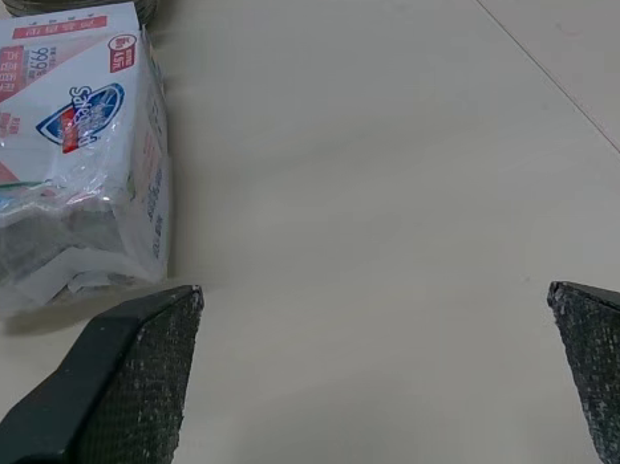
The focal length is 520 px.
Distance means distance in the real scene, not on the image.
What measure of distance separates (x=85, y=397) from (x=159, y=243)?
10.4cm

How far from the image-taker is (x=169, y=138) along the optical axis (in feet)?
0.701

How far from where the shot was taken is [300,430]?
0.123 meters

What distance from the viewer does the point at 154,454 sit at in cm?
7.7

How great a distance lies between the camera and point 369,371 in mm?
134

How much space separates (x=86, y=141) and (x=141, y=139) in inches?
0.63

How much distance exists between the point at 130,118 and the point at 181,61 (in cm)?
9.2

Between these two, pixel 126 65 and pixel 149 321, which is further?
pixel 126 65

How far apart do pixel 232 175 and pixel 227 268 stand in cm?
4.4

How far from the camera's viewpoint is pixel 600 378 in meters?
0.082

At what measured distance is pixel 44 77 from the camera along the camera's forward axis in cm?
18.4

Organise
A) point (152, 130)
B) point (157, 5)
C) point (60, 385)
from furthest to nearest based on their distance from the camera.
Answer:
point (157, 5) → point (152, 130) → point (60, 385)

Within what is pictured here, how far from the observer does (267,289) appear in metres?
0.158

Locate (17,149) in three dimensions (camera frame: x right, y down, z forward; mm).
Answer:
(-87, -24, 158)

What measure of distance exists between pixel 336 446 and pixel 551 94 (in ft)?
0.583

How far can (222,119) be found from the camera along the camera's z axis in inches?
8.61

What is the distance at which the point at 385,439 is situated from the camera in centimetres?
12.2

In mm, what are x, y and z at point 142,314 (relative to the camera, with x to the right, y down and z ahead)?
(-25, 12, 77)

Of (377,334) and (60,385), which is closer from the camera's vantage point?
(60,385)

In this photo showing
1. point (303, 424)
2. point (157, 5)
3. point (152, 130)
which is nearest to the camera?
point (303, 424)

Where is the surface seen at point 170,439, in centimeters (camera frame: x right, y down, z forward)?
(-2.3, 3.4, 8.4)

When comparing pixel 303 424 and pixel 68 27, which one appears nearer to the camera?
pixel 303 424

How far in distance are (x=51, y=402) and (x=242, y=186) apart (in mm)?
136
